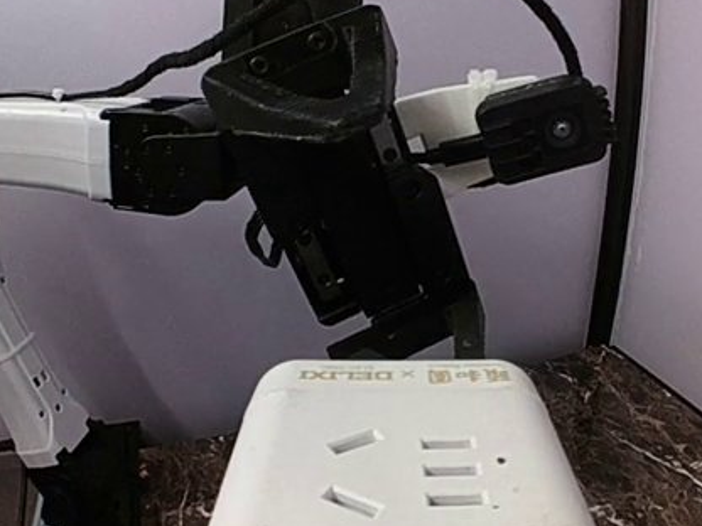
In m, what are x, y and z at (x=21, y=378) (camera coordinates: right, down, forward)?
(-0.270, 0.091, 0.413)

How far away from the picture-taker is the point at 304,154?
0.697ft

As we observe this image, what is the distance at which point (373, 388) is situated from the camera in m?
0.100

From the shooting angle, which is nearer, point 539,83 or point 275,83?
point 275,83

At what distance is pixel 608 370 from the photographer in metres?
0.786

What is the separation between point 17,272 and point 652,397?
2.764 feet

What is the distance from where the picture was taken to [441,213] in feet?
0.751

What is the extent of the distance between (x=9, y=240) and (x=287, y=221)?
53.8cm

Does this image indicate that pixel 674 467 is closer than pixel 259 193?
No

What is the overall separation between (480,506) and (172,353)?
2.257 feet

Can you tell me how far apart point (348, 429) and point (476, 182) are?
18.6 centimetres

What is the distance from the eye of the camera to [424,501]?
73 mm

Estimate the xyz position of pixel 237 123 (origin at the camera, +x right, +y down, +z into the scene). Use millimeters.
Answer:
(-36, -44, 178)

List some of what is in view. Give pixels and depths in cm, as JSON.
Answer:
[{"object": "cube", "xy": [402, 506], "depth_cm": 7.2}]

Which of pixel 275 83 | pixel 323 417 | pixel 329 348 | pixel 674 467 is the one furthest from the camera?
pixel 674 467

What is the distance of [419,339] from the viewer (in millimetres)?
233

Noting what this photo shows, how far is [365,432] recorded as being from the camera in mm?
88

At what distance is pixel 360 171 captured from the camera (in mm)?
222
